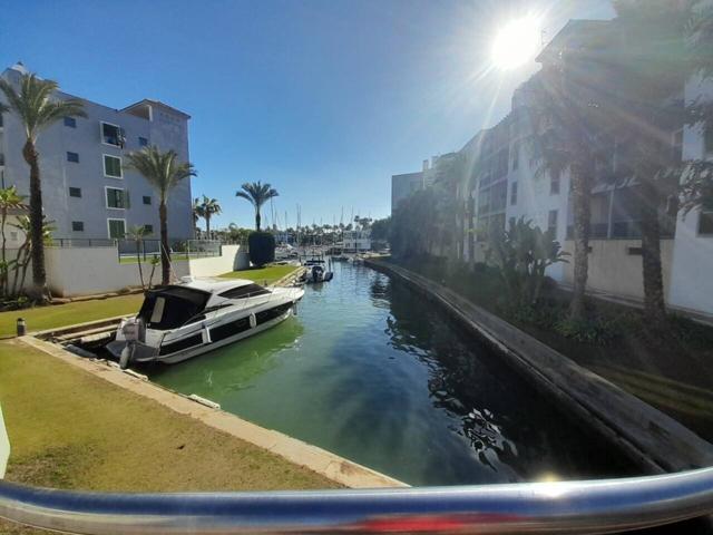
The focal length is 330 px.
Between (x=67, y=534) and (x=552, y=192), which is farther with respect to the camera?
(x=552, y=192)

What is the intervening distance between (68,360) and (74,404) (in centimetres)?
304

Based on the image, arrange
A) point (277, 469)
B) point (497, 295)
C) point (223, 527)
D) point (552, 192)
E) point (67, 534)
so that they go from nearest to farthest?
1. point (223, 527)
2. point (67, 534)
3. point (277, 469)
4. point (497, 295)
5. point (552, 192)

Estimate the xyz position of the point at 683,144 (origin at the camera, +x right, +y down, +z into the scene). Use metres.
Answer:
(11.72, -4.41, 11.96)

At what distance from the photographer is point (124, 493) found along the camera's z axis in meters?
0.85

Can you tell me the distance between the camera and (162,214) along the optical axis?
20516mm

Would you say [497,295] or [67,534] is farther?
[497,295]

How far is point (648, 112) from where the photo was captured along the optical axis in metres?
9.06

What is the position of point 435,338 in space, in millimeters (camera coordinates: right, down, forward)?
(3310, 2982, 14062)

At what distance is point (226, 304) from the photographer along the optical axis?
1177 centimetres

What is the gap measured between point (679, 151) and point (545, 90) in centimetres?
519

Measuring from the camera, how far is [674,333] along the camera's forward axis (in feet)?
28.7

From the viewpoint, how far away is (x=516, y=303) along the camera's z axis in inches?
519

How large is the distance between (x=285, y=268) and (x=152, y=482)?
32.5 metres

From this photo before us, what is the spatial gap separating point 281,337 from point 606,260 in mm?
15667

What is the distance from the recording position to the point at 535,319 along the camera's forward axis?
11.5 meters

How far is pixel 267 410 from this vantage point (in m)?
7.69

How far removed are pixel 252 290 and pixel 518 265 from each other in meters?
10.8

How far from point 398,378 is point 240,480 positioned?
6.47 meters

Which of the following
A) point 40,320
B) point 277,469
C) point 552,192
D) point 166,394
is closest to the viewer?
point 277,469

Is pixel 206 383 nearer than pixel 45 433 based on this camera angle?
No

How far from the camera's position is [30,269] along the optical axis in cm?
1594

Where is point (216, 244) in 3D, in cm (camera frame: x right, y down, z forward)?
(-1194, -195, 2850)
